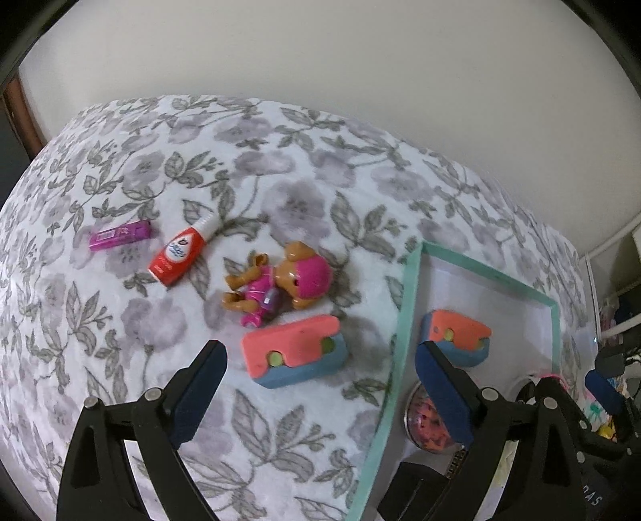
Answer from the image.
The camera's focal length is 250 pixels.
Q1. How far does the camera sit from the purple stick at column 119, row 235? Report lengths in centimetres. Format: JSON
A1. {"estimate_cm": 18.3}

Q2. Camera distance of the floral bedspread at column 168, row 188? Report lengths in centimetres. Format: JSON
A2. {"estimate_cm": 22.2}

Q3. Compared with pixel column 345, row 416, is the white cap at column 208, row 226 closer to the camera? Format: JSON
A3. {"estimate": false}

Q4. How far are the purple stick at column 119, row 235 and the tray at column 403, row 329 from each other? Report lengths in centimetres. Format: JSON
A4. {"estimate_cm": 27.6}

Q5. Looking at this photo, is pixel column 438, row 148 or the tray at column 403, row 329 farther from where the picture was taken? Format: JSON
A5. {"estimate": "pixel column 438, row 148"}

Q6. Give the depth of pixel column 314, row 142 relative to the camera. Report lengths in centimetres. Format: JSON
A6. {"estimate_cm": 27.4}

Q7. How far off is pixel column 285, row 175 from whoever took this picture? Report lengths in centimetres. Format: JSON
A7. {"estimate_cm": 24.1}

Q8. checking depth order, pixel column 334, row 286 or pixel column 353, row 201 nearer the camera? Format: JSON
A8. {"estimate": "pixel column 334, row 286"}

